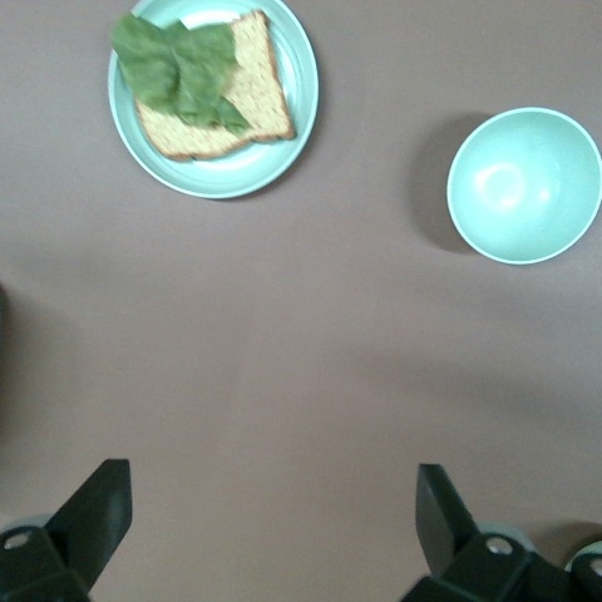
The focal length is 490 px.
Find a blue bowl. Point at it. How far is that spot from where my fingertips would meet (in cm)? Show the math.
Where the fingertips would meet: at (274, 490), depth ≈ 16.4 cm
Blue bowl: at (524, 184), depth ≈ 46.9 cm
Ahead = object depth − fingertip depth = 46.9 − 16.4 = 30.5 cm
Right of the fingertips ≈ 22.4 cm
Down from the fingertips ≈ -18.0 cm
Total distance = √(ahead² + right² + down²) = √(30.5² + 22.4² + (-18.0)²) = 41.9 cm
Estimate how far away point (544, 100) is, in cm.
46.2
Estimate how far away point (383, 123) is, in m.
0.475
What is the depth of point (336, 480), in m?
0.551
